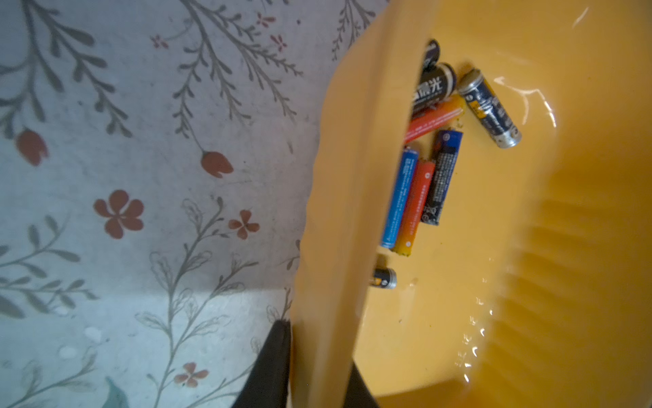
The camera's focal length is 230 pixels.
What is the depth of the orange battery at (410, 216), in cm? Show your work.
Physical span ≈ 4.4 cm
Edges: (400, 254), (427, 161)
Span in the image = √((427 - 400)² + (254 - 161)²) = 97 px
Depth = focal length × physical span / span in the image = 230 × 4.4 / 97 = 10.4 cm
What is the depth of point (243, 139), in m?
0.09
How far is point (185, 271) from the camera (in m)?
0.10
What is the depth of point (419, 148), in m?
0.11
